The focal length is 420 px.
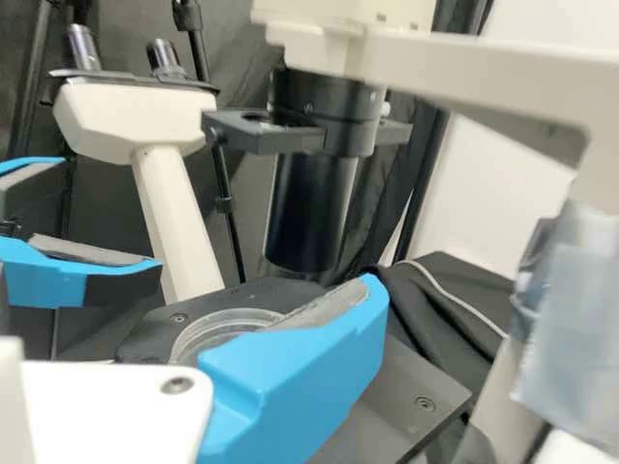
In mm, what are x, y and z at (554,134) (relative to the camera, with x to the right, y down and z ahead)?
(77, -31, 136)

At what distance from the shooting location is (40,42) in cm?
45.8

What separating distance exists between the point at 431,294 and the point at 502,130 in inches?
26.05

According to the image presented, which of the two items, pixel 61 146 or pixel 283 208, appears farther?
pixel 61 146

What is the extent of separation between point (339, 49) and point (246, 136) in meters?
0.055

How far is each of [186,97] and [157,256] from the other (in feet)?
0.527

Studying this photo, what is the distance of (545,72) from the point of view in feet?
0.423

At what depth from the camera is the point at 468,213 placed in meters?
0.961

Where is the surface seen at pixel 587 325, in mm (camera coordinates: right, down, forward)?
(76, 26, 118)

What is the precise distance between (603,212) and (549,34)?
862 mm

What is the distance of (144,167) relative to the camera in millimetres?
374

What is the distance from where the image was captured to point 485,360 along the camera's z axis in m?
0.656

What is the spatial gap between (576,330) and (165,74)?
0.410m

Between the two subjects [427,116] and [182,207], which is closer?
[182,207]

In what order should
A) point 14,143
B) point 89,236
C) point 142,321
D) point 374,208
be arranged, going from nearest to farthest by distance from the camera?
point 142,321, point 14,143, point 89,236, point 374,208

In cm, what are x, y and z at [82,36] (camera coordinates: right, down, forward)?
(-20.2, -17.2, 37.4)

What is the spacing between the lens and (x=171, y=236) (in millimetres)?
360

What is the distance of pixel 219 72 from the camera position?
2.756ft

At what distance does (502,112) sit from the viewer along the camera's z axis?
14.7cm

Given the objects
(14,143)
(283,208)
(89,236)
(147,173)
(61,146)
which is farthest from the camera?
(89,236)

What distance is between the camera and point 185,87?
1.388 ft

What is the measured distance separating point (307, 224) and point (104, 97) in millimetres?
242

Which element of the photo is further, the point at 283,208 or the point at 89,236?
the point at 89,236
